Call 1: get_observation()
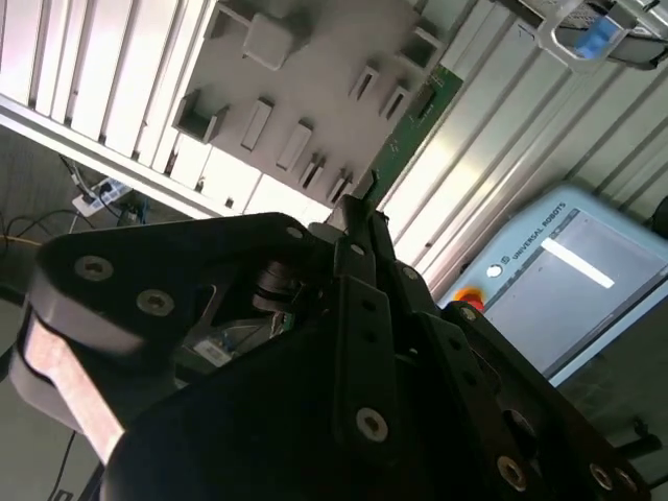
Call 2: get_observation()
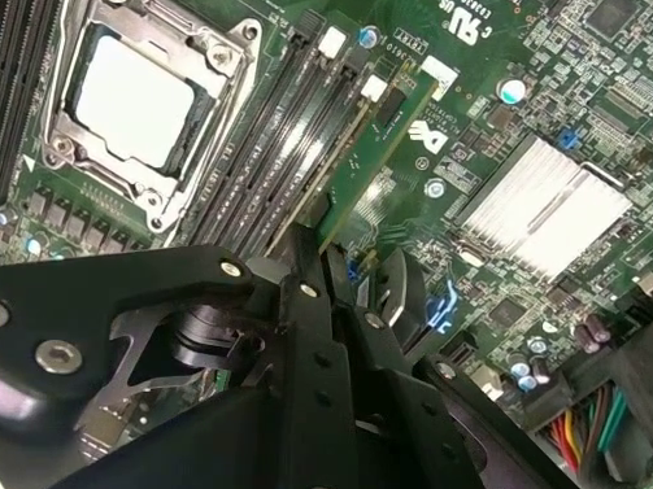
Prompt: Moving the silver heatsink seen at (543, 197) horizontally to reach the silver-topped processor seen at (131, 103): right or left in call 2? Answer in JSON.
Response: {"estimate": "left"}

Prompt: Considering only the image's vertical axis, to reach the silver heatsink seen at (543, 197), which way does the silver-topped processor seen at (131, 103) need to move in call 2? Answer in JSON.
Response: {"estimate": "down"}

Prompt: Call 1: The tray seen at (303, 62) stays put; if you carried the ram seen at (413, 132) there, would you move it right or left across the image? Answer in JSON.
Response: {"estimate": "left"}

